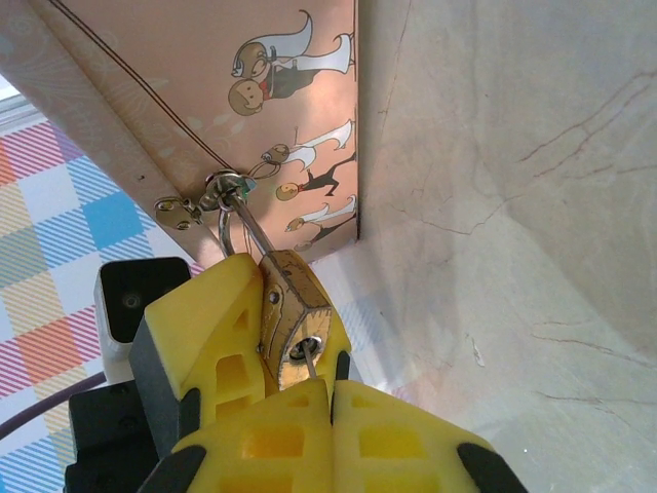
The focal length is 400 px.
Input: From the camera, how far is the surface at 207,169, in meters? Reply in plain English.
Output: 0.138 m.
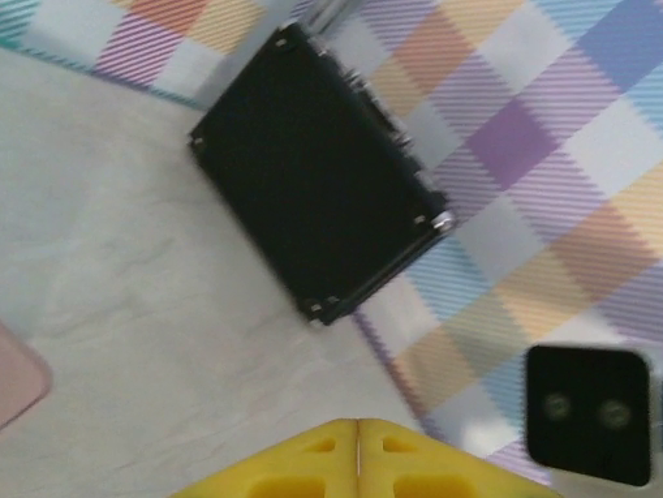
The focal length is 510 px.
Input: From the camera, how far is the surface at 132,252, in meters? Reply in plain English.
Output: 0.481 m.
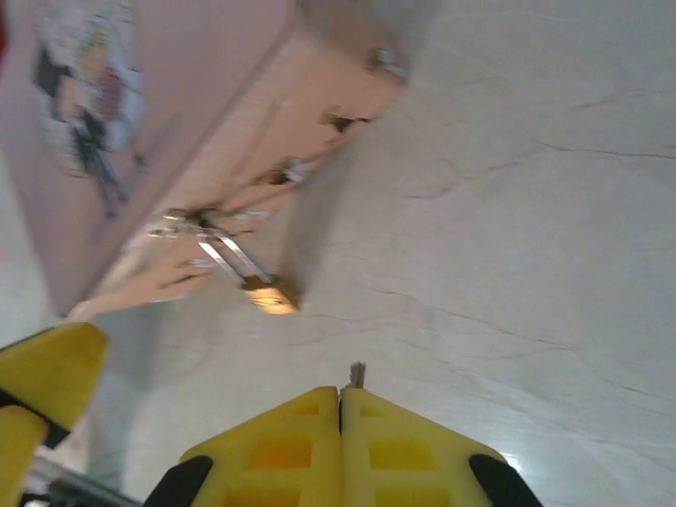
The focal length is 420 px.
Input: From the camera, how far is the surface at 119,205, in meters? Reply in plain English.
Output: 0.208 m.
